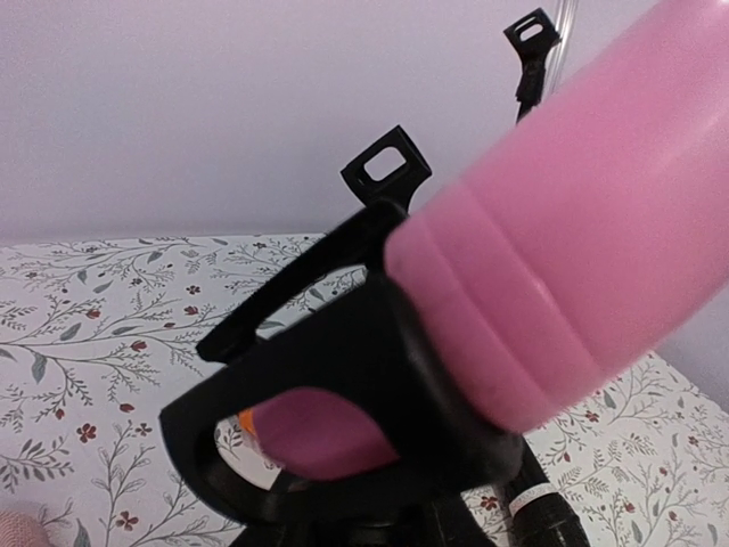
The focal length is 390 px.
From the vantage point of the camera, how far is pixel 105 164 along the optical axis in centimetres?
43.3

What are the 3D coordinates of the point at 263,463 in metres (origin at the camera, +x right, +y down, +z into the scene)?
(-0.068, 0.136, 0.243)

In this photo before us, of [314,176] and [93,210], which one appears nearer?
[93,210]

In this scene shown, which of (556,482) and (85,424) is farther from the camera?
(556,482)

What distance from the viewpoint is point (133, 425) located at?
0.782 feet

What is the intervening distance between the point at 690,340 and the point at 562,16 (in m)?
0.657

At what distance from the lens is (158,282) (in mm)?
402

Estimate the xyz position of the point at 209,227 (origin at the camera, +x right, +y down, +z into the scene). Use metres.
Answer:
(-0.225, -0.061, 0.546)

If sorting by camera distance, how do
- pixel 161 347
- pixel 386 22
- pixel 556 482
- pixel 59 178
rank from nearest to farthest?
pixel 556 482 < pixel 161 347 < pixel 59 178 < pixel 386 22

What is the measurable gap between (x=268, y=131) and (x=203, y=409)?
1.715 ft

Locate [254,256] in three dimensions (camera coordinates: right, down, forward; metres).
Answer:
(-0.140, -0.015, 0.500)

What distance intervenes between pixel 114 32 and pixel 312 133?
321 mm

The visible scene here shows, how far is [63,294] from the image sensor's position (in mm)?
339

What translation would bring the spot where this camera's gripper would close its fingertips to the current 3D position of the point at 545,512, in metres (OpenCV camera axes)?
(0.117, 0.103, 0.101)

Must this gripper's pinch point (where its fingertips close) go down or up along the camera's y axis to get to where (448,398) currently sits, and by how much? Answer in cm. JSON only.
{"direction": "up", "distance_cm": 3.6}

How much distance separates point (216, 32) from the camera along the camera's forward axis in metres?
0.419

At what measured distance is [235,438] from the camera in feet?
0.841

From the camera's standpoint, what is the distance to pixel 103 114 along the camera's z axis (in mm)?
402

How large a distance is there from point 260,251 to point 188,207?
128 mm

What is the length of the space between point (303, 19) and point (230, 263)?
1.142 ft

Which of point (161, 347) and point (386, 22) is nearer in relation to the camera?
point (161, 347)

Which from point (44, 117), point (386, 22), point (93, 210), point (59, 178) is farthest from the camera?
point (386, 22)

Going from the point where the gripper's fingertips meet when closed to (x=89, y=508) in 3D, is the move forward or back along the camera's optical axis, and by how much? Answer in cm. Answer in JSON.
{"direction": "forward", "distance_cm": 7.7}

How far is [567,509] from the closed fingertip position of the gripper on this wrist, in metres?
0.201

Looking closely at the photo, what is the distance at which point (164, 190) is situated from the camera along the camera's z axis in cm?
49.1

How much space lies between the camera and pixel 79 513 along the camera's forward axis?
16.4 centimetres

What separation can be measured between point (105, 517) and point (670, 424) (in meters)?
0.556
